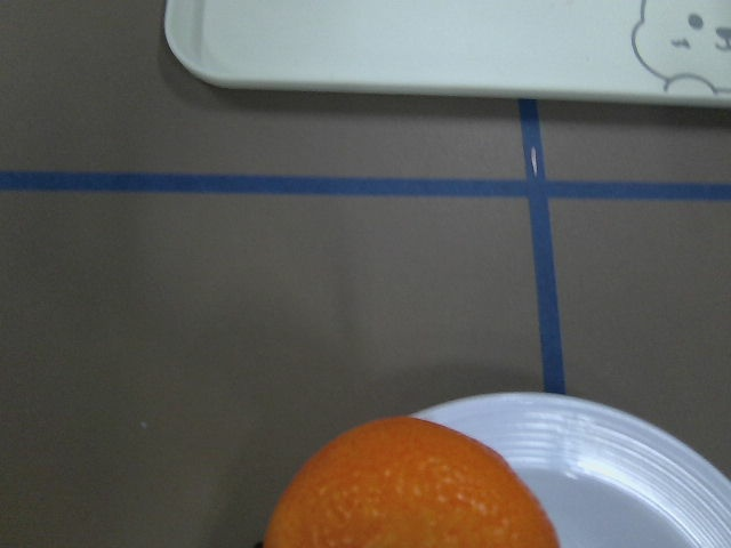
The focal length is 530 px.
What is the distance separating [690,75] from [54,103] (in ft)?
1.10

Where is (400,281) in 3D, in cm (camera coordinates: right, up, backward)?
(1.6, -0.2, -25.2)

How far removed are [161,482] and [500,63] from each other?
263 millimetres

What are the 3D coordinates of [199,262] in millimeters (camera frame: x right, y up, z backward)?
(-78, 7, -248)

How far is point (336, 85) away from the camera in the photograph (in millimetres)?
269

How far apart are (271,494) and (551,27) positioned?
0.914 ft

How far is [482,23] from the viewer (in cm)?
29.1

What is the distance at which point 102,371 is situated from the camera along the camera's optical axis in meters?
0.23

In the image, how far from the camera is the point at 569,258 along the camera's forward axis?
10.26 inches

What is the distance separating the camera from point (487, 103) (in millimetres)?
280

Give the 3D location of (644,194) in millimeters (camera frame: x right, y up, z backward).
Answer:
(143, 42, -273)

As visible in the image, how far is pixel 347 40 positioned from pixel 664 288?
20.5 centimetres

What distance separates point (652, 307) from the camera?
257mm

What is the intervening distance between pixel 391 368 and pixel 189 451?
0.09m

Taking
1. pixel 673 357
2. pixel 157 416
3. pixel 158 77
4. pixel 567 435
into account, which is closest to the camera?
pixel 567 435

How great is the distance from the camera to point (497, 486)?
5.64 inches

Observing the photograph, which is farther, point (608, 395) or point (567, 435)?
point (608, 395)

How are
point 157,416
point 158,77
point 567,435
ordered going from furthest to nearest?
1. point 158,77
2. point 157,416
3. point 567,435

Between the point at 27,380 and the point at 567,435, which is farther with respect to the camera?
the point at 27,380

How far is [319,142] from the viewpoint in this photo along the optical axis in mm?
268

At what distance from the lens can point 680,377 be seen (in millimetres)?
249

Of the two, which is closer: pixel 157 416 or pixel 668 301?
pixel 157 416

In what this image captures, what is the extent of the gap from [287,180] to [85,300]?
108 millimetres
